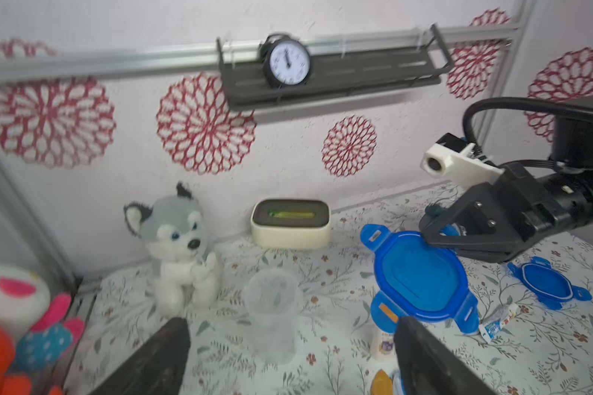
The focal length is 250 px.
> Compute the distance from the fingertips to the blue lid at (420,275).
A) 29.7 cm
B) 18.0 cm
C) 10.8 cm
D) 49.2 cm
B
